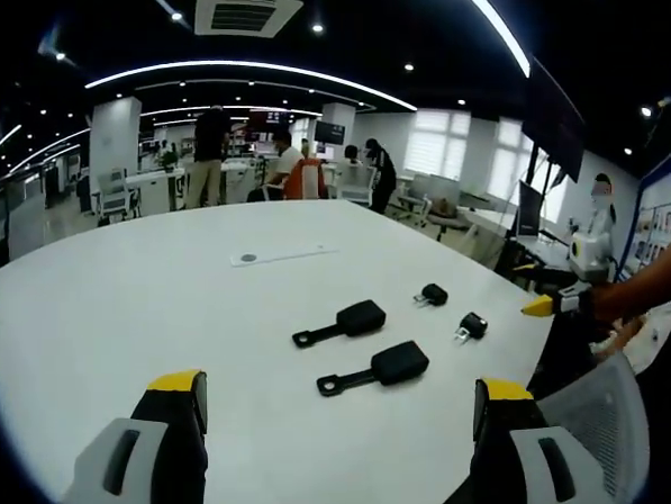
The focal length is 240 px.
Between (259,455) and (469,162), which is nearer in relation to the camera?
(259,455)

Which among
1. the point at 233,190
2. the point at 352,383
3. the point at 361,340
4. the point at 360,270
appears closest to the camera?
the point at 352,383

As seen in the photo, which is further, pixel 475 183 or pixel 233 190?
pixel 475 183

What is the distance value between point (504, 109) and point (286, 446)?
532.7 cm

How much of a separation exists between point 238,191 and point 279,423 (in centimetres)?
324.7

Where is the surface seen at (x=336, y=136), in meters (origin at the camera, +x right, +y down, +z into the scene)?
(0.018, -2.190, 4.161)

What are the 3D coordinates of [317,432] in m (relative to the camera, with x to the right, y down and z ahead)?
(-0.020, 0.197, 0.207)

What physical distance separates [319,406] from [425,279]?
1.424 feet

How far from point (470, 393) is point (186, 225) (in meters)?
0.92

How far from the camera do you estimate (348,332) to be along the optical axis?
356 millimetres

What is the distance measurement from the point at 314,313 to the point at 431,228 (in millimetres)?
3032

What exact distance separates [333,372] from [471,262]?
670mm

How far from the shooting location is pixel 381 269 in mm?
600

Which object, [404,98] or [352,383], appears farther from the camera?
[404,98]

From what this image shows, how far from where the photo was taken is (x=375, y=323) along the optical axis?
374mm

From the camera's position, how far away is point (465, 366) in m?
0.32

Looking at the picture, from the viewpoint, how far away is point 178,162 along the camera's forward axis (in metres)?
2.68

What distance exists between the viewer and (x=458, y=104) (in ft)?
12.71

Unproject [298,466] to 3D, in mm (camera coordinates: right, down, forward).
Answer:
(-38, 213, 165)

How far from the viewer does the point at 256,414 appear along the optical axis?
215 mm

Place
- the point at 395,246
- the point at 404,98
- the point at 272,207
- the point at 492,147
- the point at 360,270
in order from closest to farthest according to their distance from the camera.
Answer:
the point at 360,270
the point at 395,246
the point at 272,207
the point at 492,147
the point at 404,98

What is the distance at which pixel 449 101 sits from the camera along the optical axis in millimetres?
3942

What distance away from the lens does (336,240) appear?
2.457ft
